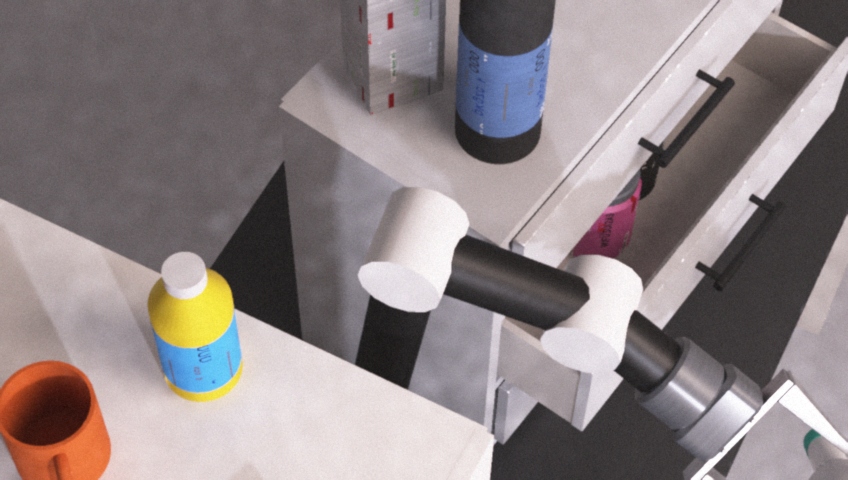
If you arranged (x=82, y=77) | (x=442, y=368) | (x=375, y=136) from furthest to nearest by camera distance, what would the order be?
(x=82, y=77) > (x=442, y=368) > (x=375, y=136)

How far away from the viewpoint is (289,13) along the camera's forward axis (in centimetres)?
327.3

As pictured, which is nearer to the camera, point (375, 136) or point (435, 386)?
point (375, 136)

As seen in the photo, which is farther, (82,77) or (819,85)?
(82,77)

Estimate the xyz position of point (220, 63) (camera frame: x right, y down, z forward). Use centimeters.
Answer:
(-37.4, -32.4, 320.8)

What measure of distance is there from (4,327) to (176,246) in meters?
1.677

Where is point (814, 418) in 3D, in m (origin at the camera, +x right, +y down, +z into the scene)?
(0.306, 0.140, 1.367)

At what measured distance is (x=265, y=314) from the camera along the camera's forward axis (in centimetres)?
191.7

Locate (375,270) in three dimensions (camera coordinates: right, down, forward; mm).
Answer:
(-35, 22, 1258)

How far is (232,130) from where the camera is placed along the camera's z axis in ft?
10.260

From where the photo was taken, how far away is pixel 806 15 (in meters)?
2.152

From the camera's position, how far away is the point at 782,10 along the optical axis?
2156mm

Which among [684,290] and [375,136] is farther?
[684,290]

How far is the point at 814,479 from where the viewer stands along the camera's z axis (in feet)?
4.679

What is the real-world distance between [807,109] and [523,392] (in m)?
0.404

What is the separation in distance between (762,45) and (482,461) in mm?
766

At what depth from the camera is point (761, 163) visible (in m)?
1.707

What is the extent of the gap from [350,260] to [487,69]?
337 millimetres

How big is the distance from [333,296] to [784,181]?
582mm

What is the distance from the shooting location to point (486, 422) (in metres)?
1.756

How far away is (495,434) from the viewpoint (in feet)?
5.939

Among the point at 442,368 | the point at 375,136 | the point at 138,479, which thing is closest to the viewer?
the point at 138,479

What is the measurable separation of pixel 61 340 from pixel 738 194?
70.2 cm
